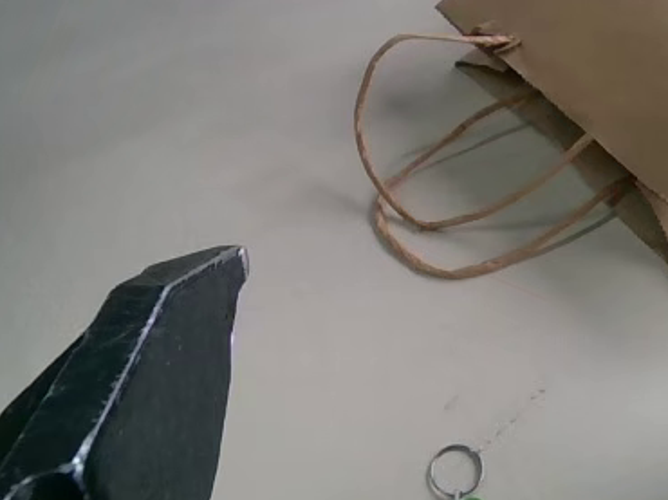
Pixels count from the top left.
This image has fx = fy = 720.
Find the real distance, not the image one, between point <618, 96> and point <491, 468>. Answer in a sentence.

It's about 156 millimetres.

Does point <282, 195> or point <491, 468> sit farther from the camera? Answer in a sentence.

Point <282, 195> is further away.

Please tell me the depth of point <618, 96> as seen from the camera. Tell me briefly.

Approximately 278 millimetres.

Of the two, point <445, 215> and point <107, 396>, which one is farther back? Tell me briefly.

Point <445, 215>, I'd say.

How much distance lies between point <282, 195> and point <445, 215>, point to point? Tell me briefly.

About 77 millimetres apart.

